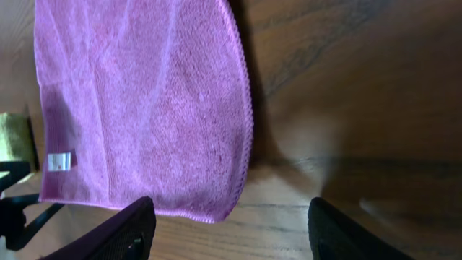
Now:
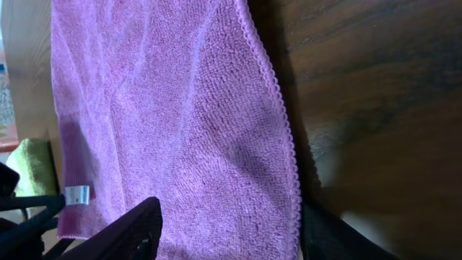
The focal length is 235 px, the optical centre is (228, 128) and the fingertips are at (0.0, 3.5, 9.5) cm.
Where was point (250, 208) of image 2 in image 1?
[215, 143]
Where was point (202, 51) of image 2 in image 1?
[177, 6]
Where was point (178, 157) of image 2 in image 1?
[156, 105]
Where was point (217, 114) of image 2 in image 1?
[189, 61]
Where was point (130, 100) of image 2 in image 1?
[114, 62]
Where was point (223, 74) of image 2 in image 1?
[194, 24]
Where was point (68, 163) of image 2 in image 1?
[51, 132]
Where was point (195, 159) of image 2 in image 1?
[170, 105]
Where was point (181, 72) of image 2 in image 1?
[161, 31]
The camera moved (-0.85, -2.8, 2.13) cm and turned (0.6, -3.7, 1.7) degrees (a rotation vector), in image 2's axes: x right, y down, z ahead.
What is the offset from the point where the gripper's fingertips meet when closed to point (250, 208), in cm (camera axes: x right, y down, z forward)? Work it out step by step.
In image 1: (215, 143)
Lens distortion: small
With the camera's turn undone = (215, 143) rotated by (-0.6, 3.7, -1.7) degrees = (231, 146)
Parallax in y = 146 - 208 = -62 px
Pixels from centre = 146 - 128 = 18 px
Depth = (focal length * move down - pixels from centre * move ahead) / parallax = (235 * (-2.8) - 18 * 2.13) / (-62) = (-658 - 38.34) / (-62) = -696.34 / (-62) = 11.2 cm
Right of the camera = (x - centre x) * depth / focal length = (250 - 228) * 11.2 / 235 = 1.0 cm
Down from the camera = (y - centre y) * depth / focal length = (208 - 128) * 11.2 / 235 = 3.8 cm
From the fingertips = (right, down, depth) - fingertips = (1.0, 3.8, 11.2) - (0.0, 3.5, 9.5) = (1.0, 0.3, 1.7) cm
Would closing now pinch that exact spot? maybe
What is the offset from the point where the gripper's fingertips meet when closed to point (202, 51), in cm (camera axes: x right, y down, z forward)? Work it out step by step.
In image 1: (177, 6)
Lens distortion: small
With the camera's turn undone = (177, 6) rotated by (-0.6, 3.7, -1.7) degrees = (189, 12)
Parallax in y = 12 - 51 = -39 px
Pixels from centre = 12 - 128 = -116 px
Depth = (focal length * move down - pixels from centre * move ahead) / parallax = (235 * (-2.8) - (-116) * 2.13) / (-39) = (-658 - (-247.08)) / (-39) = -410.92 / (-39) = 10.5 cm
Right of the camera = (x - centre x) * depth / focal length = (202 - 228) * 10.5 / 235 = -1.2 cm
Down from the camera = (y - centre y) * depth / focal length = (51 - 128) * 10.5 / 235 = -3.4 cm
From the fingertips = (right, down, depth) - fingertips = (-1.2, -3.4, 10.5) - (0.0, 3.5, 9.5) = (-1.2, -6.9, 1.0) cm
Would closing now pinch that exact spot? no
